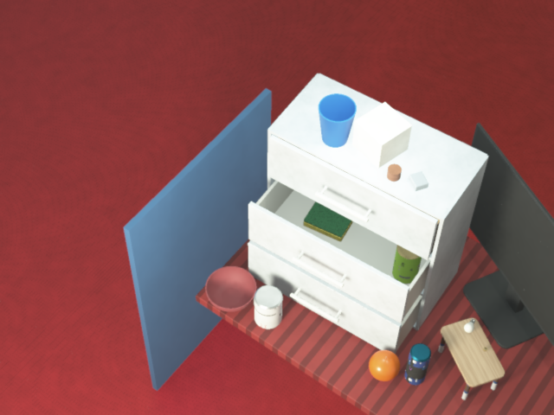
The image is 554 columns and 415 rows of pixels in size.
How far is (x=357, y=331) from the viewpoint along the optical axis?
9.137ft

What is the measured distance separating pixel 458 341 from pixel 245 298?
58.5 cm

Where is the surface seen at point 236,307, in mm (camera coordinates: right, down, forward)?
(-109, 271, 2859)

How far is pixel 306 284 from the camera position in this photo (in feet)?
9.083

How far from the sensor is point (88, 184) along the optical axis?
414.0 centimetres

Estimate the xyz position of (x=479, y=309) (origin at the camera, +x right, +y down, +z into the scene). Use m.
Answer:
(0.549, 0.278, 2.858)

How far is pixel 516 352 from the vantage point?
279.4 cm

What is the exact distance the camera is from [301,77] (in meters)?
4.495

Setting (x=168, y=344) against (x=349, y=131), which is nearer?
(x=349, y=131)

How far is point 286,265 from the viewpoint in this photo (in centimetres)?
275.9

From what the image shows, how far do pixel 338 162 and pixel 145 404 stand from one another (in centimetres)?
144.5

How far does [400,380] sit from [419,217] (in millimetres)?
518

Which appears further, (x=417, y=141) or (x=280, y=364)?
(x=280, y=364)

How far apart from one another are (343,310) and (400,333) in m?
0.160

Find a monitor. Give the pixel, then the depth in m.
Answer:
[513,251], 2.712 m

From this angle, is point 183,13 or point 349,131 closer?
point 349,131

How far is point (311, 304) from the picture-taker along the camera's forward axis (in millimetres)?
2766

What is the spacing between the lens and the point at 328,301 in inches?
108.78

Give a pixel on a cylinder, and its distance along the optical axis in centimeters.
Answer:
[394, 172], 246.6 centimeters
